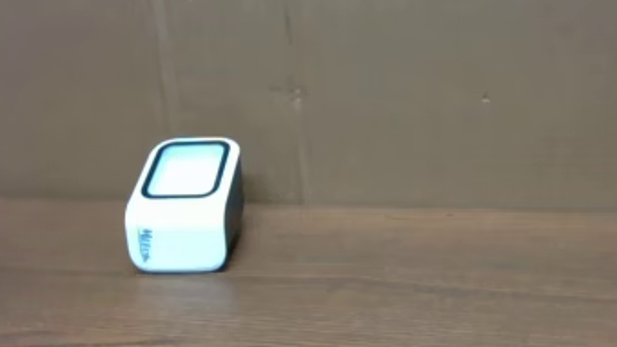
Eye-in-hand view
<question>Tell which is farther away: the brown cardboard wall at pixel (503, 48) or the spot at pixel (84, 189). Use a full sentence.</question>
<answer>Comparing the brown cardboard wall at pixel (503, 48) with the spot at pixel (84, 189), the object at greater depth is the spot at pixel (84, 189).</answer>
<question>Who's closer to the camera, the small white scanner at pixel (184, 204) or the spot at pixel (160, 15)? Use a full sentence.</question>
<answer>Of the two, the small white scanner at pixel (184, 204) and the spot at pixel (160, 15), the one nearest the camera is the small white scanner at pixel (184, 204).</answer>
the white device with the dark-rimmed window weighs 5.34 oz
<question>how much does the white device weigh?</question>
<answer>5.34 oz</answer>
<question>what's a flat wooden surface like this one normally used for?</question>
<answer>putting things on</answer>
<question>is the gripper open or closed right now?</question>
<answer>can't tell, no part of the gripper is visible in the photo.</answer>
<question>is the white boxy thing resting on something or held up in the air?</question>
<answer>it's resting on the wooden surface.</answer>
